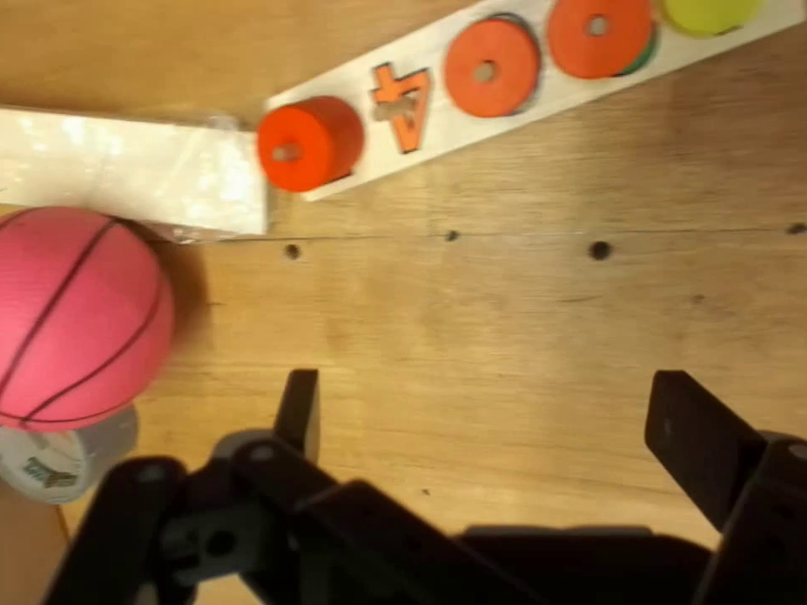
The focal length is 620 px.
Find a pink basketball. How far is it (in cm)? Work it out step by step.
Pixel: (48, 301)
Opposite edges: (46, 207), (46, 430)
Apparent size = 430 - 207 = 223 px
Real size ≈ 11.1 cm
Depth = focal length × real size / apparent size = 620 × 11.1 / 223 = 30.9 cm
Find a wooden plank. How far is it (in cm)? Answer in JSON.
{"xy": [414, 53], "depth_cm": 26.7}
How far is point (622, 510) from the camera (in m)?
0.343
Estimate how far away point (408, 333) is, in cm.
33.8
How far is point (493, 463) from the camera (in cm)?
35.6
